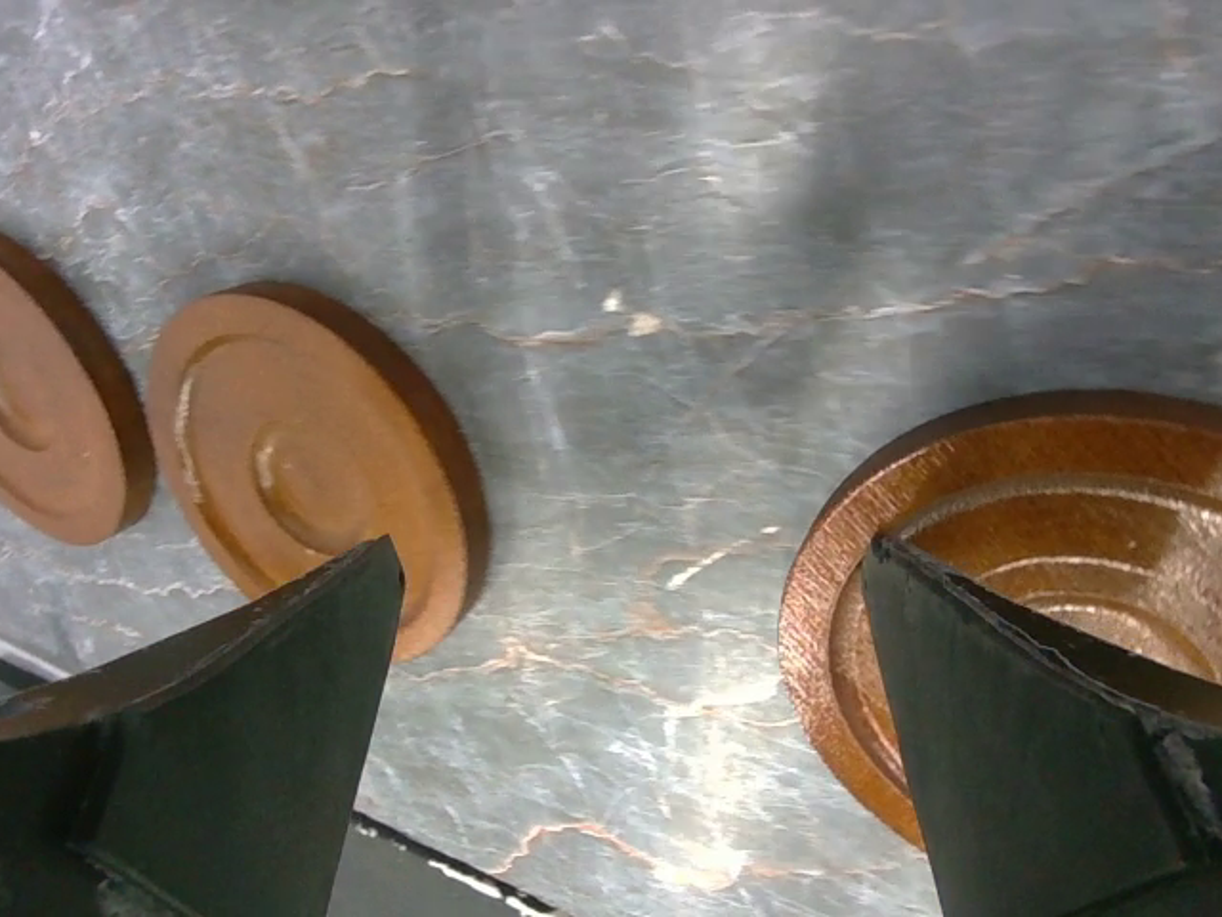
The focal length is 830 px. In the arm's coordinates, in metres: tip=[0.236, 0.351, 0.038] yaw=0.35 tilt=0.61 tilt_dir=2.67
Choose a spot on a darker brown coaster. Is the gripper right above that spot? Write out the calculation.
Darker brown coaster: at (14, 371)
Going straight down, the gripper lands at: (692, 482)
Offset right in the image ≈ -0.235 m
Offset up in the image ≈ -0.010 m, after correcting for the viewing angle (in raw pixels, the point is above the landing spot)
Image right, in the arm's axes = (cos(yaw), sin(yaw)) = (cos(0.35), sin(0.35)) = (0.939, 0.343)
Image up, in the arm's axes = (-sin(yaw), cos(yaw)) = (-0.343, 0.939)
Move = offset right × image right + offset up × image up = -0.235 × (0.939, 0.343) + (-0.010) × (-0.343, 0.939) = (-0.217, -0.090) m
Target = tip + move = (0.236, 0.351) + (-0.217, -0.090) = (0.019, 0.261) m
Distance to move = √((-0.217)² + (-0.090)²) = 0.235 m
Lined up (within 0.02 m)? 0.235 ≥ 0.02, so no
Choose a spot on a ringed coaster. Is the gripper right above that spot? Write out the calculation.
Ringed coaster: at (306, 434)
Going straight down, the gripper lands at: (692, 482)
Offset right in the image ≈ -0.105 m
Offset up in the image ≈ -0.007 m, after correcting for the viewing angle (in raw pixels, the point is above the landing spot)
Image right, in the arm's axes = (cos(yaw), sin(yaw)) = (cos(0.35), sin(0.35)) = (0.939, 0.343)
Image up, in the arm's axes = (-sin(yaw), cos(yaw)) = (-0.343, 0.939)
Move = offset right × image right + offset up × image up = -0.105 × (0.939, 0.343) + (-0.007) × (-0.343, 0.939) = (-0.096, -0.043) m
Target = tip + move = (0.236, 0.351) + (-0.096, -0.043) = (0.140, 0.308) m
Distance to move = √((-0.096)² + (-0.043)²) = 0.105 m
Lined up (within 0.02 m)? 0.105 ≥ 0.02, so no
